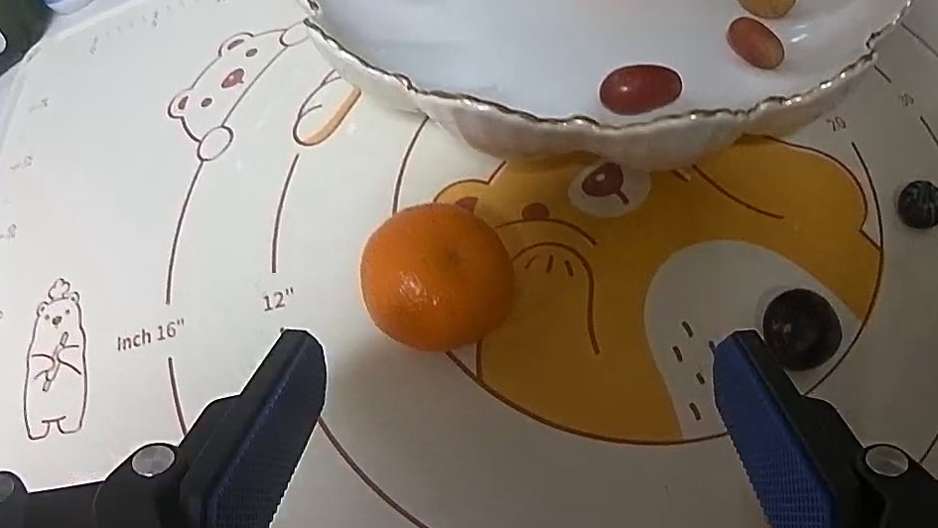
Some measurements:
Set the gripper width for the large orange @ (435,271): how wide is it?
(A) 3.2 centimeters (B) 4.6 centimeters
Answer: (B)
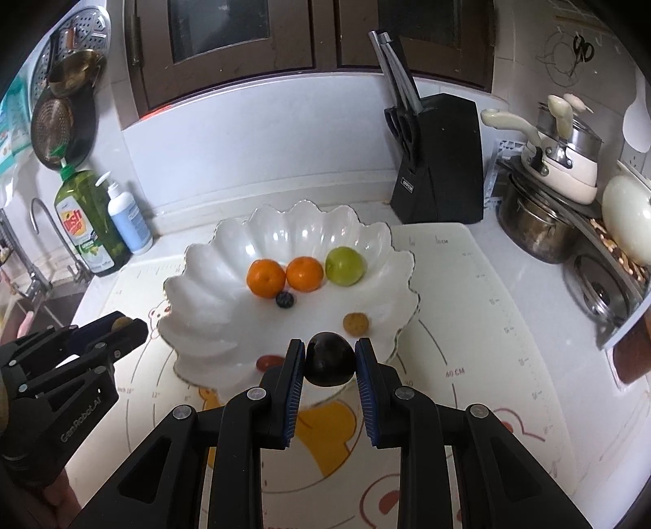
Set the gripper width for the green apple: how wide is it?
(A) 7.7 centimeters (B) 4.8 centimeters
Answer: (B)
